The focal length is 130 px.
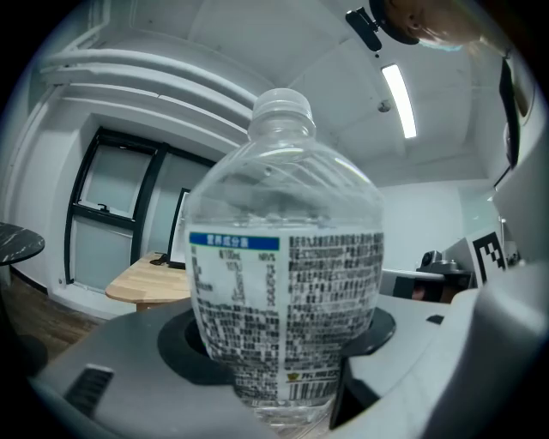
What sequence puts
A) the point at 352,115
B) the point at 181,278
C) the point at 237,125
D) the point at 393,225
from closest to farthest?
the point at 181,278
the point at 237,125
the point at 352,115
the point at 393,225

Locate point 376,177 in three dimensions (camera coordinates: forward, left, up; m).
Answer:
(2.479, -2.316, 1.001)

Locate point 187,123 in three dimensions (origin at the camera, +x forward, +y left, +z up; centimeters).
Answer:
(92.9, 85.7, 93.2)

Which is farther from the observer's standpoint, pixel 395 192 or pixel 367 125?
pixel 395 192

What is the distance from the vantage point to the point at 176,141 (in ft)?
3.21

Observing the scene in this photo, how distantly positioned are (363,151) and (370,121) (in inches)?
31.64

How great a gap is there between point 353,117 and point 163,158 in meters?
2.82

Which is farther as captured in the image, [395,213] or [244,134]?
[395,213]

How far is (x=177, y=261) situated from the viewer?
633 millimetres

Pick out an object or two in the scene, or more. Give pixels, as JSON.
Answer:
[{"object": "bottle", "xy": [283, 257]}]

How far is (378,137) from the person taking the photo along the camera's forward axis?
1.89 metres

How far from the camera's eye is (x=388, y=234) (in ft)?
6.75

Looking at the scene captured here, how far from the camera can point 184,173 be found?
1201mm

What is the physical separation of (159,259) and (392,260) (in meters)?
3.18

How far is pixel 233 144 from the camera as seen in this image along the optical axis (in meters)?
1.23

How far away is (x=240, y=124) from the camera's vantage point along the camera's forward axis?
1005 millimetres

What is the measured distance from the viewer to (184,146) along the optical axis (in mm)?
1057

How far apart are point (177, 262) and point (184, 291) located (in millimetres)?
294
